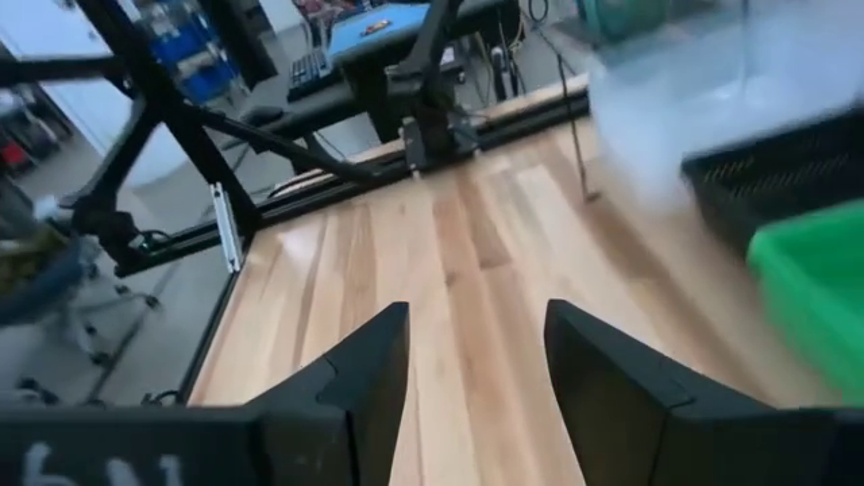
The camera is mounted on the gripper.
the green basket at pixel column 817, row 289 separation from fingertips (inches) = 10
